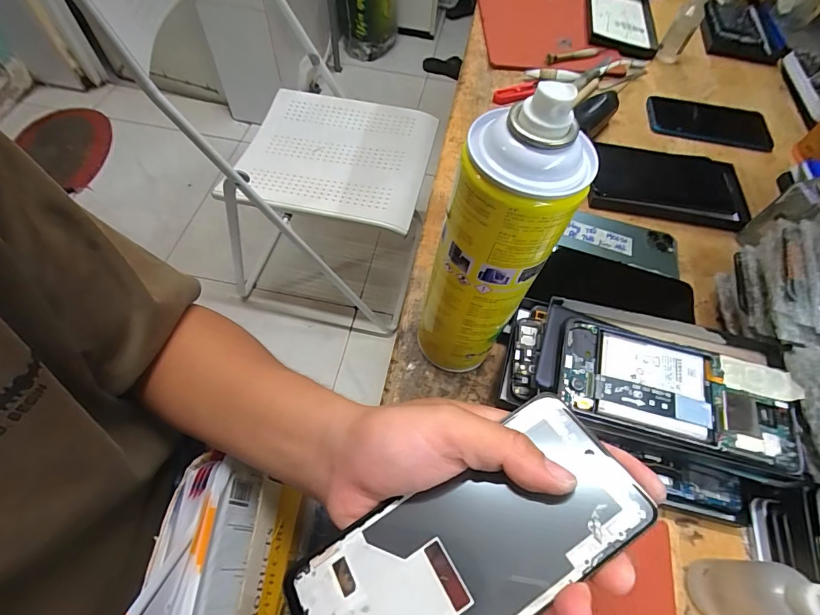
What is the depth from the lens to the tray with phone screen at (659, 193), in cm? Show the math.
Opposite edges: (590, 188), (750, 215)
Real size parallel to the image plane ~ 18.7 cm
Size in pixels = sqrt((750 - 590)**2 + (215 - 188)**2) = 162 px
Focal length ~ 410 px
Depth = focal length * real size / size in pixels = 410 * 18.7 / 162 = 47.3 cm
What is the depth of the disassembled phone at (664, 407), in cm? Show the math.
Opposite edges: (560, 356), (799, 427)
Real size parallel to the image plane ~ 17.1 cm
Size in pixels = sqrt((799 - 560)**2 + (427 - 356)**2) = 249 px
Depth = focal length * real size / size in pixels = 410 * 17.1 / 249 = 28.2 cm
